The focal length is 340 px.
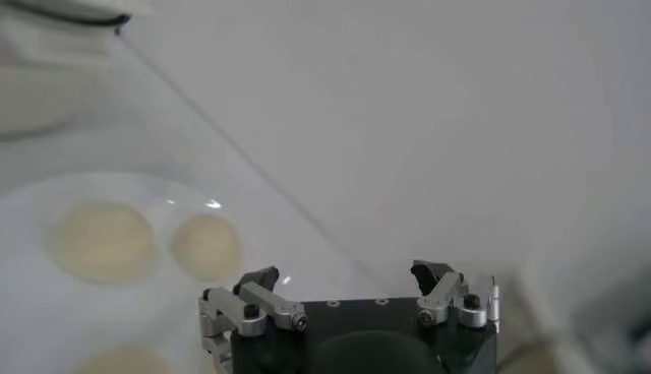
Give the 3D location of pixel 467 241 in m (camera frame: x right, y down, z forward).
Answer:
(0.247, 0.085, 0.593)

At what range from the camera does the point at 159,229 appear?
38.3 centimetres

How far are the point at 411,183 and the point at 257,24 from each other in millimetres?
378

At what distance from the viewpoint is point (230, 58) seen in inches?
23.51

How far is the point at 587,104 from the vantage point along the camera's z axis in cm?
48.5

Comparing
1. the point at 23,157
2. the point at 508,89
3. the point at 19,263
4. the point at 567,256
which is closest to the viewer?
the point at 19,263

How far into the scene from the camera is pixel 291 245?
1.831 feet

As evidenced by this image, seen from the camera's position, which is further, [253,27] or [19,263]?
[253,27]

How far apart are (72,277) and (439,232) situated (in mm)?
525

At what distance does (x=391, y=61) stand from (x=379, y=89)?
1.83 inches

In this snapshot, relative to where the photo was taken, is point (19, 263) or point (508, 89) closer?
point (19, 263)

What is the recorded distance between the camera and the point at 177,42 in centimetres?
61.2

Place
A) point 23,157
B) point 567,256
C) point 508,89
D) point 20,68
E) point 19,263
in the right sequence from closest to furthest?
point 19,263 → point 20,68 → point 23,157 → point 508,89 → point 567,256

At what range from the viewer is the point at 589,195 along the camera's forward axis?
52.2cm

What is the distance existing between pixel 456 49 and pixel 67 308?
0.561 meters

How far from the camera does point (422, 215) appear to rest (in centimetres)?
60.0

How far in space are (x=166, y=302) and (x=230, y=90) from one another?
1.357 ft

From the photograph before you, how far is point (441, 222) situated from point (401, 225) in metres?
0.071

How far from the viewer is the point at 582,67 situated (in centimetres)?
47.3

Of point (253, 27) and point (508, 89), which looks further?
point (253, 27)

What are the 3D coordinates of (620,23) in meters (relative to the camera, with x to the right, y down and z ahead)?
(0.395, -0.229, 0.449)

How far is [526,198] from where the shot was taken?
546 mm

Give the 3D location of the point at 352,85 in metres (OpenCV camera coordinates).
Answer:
(0.040, -0.179, 0.559)
